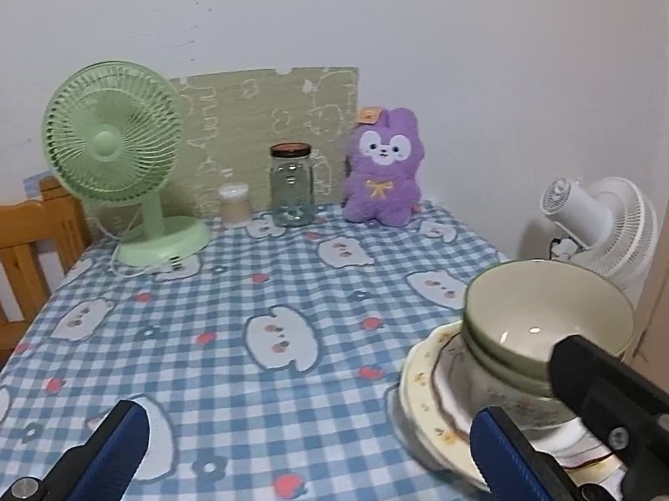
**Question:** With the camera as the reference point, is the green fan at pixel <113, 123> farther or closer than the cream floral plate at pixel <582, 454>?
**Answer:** farther

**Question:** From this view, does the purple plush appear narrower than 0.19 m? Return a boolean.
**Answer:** True

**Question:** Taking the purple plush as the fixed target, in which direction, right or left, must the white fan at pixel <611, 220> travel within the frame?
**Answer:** left

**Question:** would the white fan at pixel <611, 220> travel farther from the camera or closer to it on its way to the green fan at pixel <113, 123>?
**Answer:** closer

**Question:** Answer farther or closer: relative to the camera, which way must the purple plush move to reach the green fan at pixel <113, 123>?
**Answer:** closer

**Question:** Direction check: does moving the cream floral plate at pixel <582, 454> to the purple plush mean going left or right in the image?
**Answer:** left

